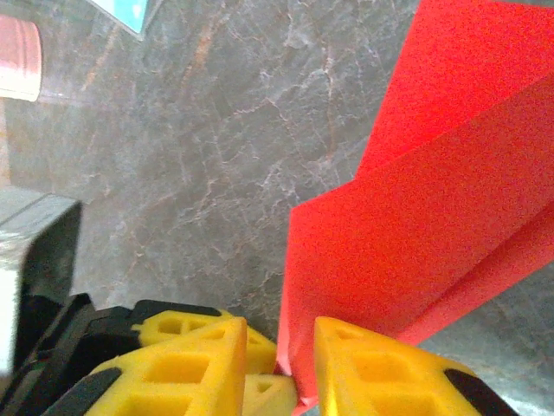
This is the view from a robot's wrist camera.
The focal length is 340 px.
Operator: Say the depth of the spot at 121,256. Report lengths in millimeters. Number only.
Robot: 265
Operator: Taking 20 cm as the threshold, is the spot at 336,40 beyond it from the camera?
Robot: no
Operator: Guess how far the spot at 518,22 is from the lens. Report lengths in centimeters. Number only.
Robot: 8.4
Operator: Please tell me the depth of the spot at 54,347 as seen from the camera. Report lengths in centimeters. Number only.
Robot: 13.0
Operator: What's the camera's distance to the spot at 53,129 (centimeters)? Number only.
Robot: 37.1
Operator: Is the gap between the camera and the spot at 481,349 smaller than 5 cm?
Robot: no
